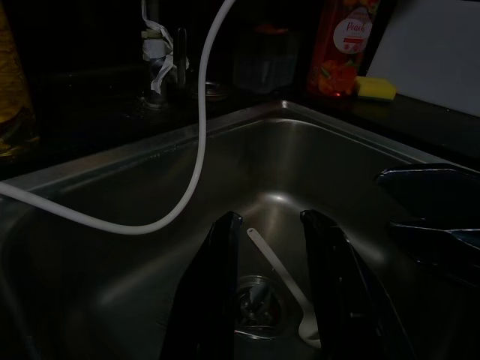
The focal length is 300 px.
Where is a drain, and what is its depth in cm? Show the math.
Pixel: (260, 315)
Endpoints: (261, 277), (261, 339)
Size in the image = 339 - 277 = 62 px
Physical size ≈ 9.2 cm
Distance from the camera = focal length × physical size / size in the image = 300 × 9.2 / 62 = 44.5 cm
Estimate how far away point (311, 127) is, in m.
0.553
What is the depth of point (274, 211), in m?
0.606
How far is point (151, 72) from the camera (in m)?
0.399
